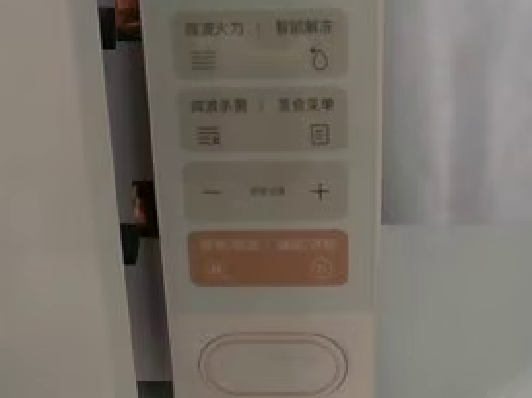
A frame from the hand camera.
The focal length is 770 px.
the plain cream oval button major axis length (centimeters) = 6
the plain cream oval button depth estimate (centimeters) = 30
sensor-to-keypad panel distance (centimeters) = 26
